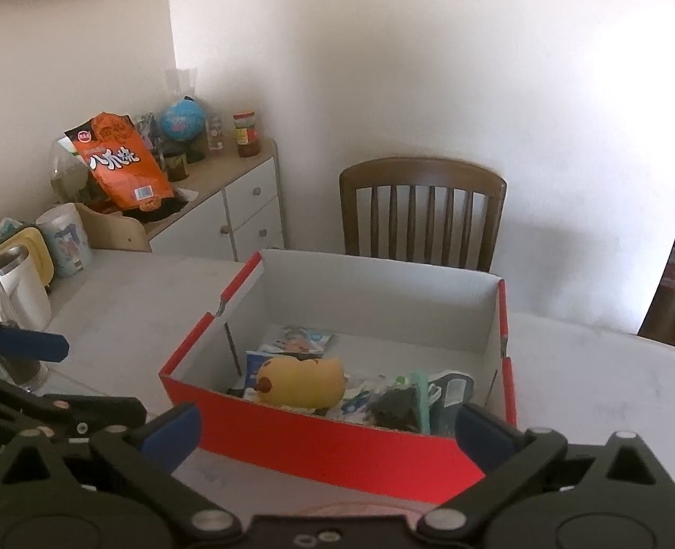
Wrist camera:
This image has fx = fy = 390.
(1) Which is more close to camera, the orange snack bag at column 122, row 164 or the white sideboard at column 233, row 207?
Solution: the orange snack bag
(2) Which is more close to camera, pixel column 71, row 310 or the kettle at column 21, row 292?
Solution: the kettle at column 21, row 292
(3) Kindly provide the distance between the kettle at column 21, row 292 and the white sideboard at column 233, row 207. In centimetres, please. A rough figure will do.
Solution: 62 centimetres
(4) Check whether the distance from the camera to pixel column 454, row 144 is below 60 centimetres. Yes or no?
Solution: no
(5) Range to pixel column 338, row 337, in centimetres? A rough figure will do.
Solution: 48 centimetres
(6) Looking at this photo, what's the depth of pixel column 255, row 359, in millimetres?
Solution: 378 millimetres
